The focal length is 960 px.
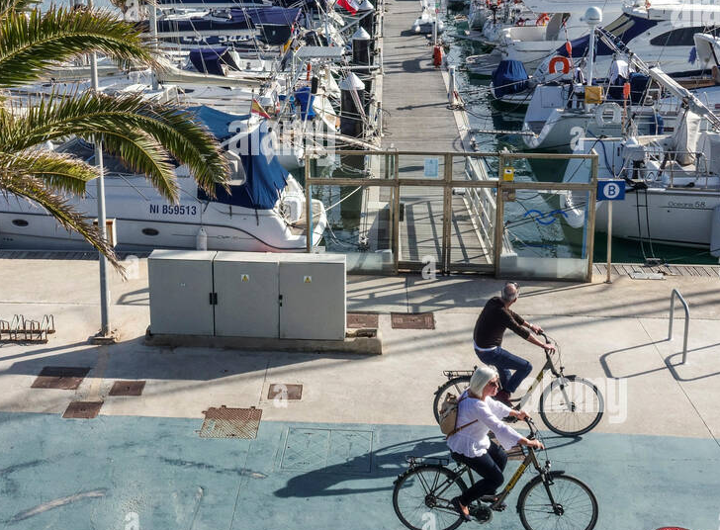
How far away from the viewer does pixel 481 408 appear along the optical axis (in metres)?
8.09

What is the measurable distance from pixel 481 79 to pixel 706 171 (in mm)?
19386

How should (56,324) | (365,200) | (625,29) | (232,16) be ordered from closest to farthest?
(56,324), (365,200), (625,29), (232,16)

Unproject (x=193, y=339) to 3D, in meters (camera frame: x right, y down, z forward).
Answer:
(-2.13, 0.95, 12.25)

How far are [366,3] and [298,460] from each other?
35.7 m

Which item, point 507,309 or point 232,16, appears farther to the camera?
point 232,16

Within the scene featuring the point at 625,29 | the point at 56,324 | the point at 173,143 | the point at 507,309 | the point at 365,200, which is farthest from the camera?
the point at 625,29

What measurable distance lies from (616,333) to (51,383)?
7216mm

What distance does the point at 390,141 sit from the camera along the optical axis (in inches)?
986

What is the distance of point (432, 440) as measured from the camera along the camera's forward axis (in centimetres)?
1022

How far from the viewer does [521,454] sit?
8.57 meters

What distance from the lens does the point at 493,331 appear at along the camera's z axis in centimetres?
988

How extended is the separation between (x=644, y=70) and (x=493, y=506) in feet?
58.2

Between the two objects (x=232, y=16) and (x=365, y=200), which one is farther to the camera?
(x=232, y=16)

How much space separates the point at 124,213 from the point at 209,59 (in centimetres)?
928

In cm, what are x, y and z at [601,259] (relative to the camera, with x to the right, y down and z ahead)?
(492, -14, 2013)

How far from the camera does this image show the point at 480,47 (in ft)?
142

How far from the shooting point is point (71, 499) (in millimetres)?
8982

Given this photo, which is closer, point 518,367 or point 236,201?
point 518,367

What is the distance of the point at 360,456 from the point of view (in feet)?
32.4

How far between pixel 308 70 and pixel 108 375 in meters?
17.3

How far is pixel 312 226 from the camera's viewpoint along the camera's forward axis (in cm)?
1540

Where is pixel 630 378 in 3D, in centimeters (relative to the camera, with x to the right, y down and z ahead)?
(316, 131, 1173)
